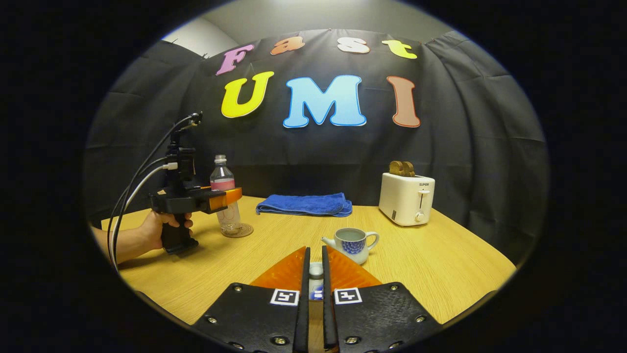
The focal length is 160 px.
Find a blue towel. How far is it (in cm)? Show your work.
Pixel: (327, 205)
Edges: (257, 204), (351, 204)
Size in the image = 351 - 257 = 94 px
True size ≈ 34.5 cm
Distance = focal length * true size / size in the image = 160 * 34.5 / 94 = 58.7 cm
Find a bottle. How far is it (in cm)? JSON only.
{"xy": [223, 179], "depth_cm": 30.1}
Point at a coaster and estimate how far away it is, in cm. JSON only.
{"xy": [245, 231], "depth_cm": 36.4}
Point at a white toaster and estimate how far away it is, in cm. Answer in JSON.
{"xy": [405, 197], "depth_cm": 39.0}
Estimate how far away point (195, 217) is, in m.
0.418
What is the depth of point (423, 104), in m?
0.532
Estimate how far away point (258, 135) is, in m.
0.648
